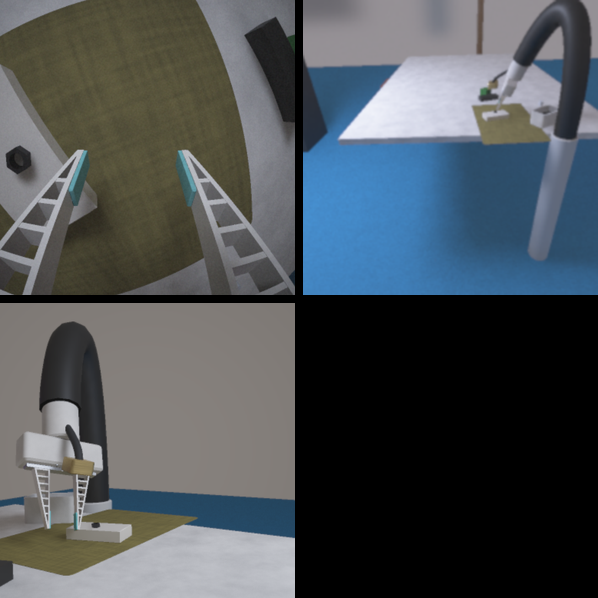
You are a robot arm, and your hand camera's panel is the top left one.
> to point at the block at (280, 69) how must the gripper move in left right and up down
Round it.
Needs 13 centimeters right and 5 centimeters up to point at the block at (280, 69).
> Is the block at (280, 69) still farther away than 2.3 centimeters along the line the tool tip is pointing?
yes
